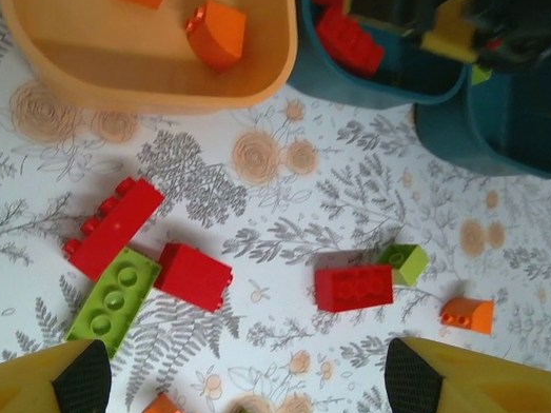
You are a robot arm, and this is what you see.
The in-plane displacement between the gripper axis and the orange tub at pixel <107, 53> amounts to nine centimetres left and five centimetres up.
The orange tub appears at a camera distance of twenty-seven centimetres.
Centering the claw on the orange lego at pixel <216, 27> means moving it two centimetres left and six centimetres up.
